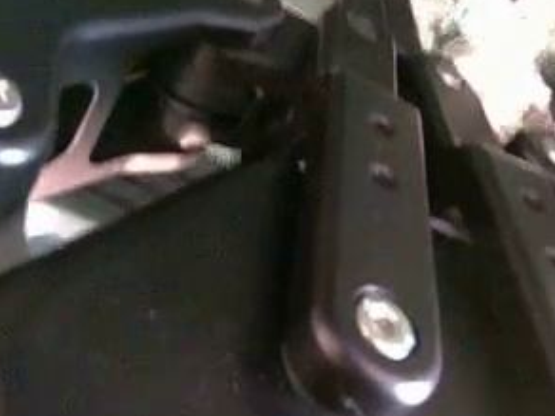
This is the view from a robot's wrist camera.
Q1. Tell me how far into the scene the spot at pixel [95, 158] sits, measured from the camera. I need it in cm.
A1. around 10.4 cm

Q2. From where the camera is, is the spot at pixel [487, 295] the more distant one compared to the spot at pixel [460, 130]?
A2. no

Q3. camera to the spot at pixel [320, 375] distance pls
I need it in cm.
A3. around 6.1 cm

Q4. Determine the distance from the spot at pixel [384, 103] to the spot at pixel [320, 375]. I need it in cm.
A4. around 4.5 cm

